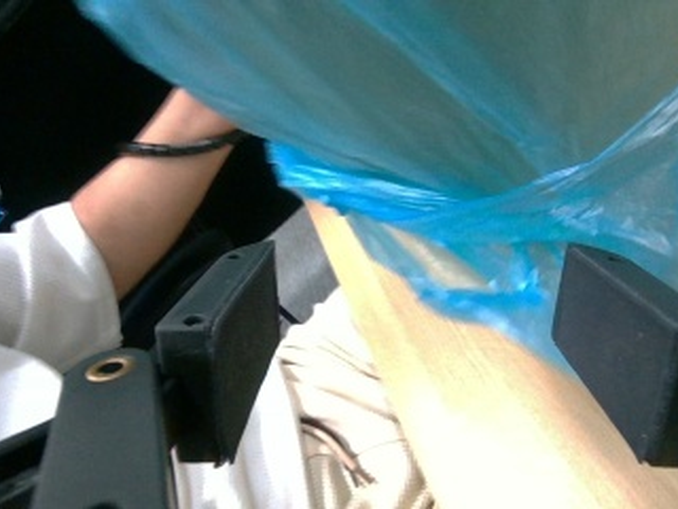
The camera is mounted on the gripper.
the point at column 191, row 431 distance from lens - 74 millimeters
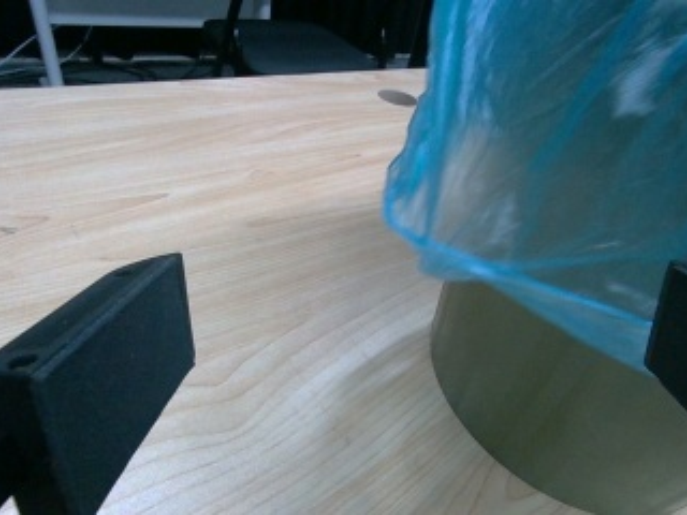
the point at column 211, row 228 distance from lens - 312 millimeters
